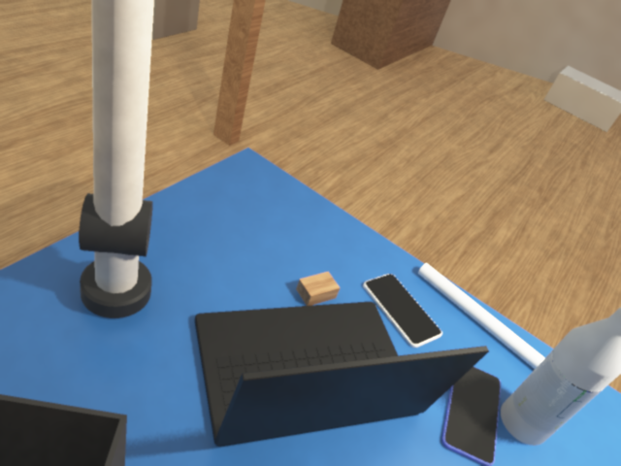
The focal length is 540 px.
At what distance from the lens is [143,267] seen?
0.816m

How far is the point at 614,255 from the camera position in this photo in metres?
2.416

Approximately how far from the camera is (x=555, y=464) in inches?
30.83

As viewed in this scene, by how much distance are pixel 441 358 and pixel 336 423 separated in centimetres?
18.6

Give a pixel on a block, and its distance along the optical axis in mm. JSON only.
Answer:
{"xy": [317, 288], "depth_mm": 885}

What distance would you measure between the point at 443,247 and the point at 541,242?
0.514 metres

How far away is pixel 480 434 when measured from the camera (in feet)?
2.557

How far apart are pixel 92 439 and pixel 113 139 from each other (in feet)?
1.038

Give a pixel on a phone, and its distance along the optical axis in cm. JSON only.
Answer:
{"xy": [403, 310], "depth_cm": 92.2}

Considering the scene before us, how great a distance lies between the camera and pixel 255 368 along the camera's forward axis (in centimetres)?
76.1

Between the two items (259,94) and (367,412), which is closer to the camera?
(367,412)

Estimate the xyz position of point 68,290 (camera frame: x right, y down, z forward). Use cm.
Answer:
(-35.6, 8.5, 79.4)

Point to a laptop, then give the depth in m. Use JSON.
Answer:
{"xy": [314, 386], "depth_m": 0.597}

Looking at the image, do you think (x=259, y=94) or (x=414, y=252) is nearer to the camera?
(x=414, y=252)

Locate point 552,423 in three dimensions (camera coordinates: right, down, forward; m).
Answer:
(0.339, 0.267, 0.755)

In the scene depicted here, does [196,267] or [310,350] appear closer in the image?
[310,350]

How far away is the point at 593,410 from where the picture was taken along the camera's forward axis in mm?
876

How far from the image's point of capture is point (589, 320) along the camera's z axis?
80.58 inches

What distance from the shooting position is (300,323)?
841 millimetres

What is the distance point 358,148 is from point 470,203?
0.572 metres
